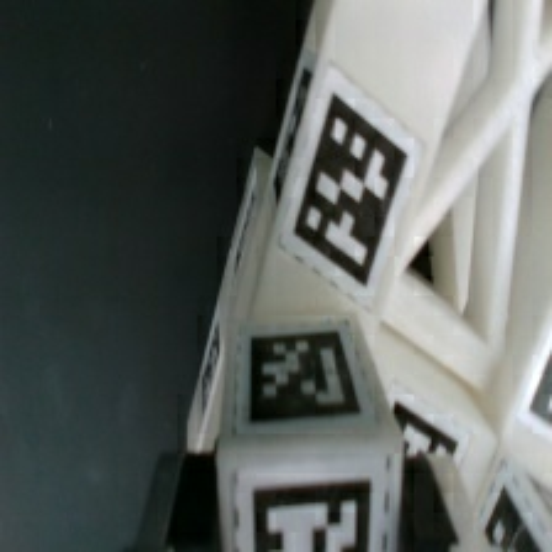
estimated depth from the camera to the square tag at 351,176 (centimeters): 9.5
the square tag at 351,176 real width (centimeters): 2.8
